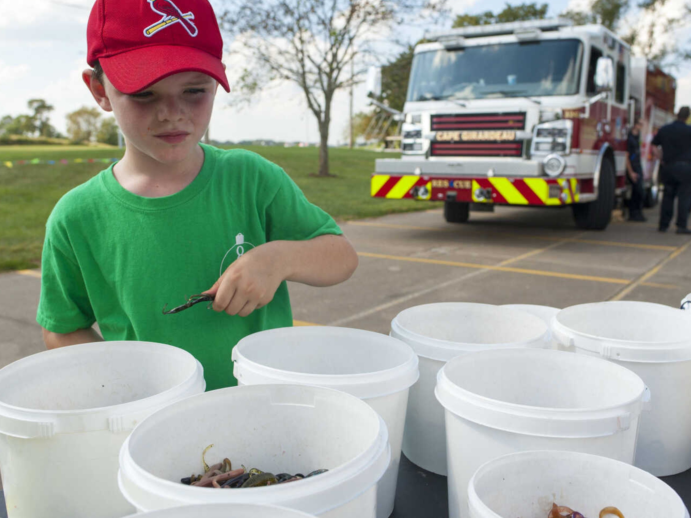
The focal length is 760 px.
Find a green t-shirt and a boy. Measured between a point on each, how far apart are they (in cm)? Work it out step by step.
Green t-shirt: at (172, 255), depth ≈ 108.5 cm
Boy: at (176, 197), depth ≈ 109.3 cm
Difference across the image ≈ 8.3 cm
Depth difference = 109.3 - 108.5 = 0.8 cm
Total distance = √(difference across the image² + depth difference²) = √(8.3² + 0.8²) = 8.3 cm
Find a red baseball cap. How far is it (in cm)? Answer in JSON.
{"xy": [153, 31], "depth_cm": 96.0}
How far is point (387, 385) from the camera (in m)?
0.876
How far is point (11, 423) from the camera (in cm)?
79.6
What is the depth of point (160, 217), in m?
1.082
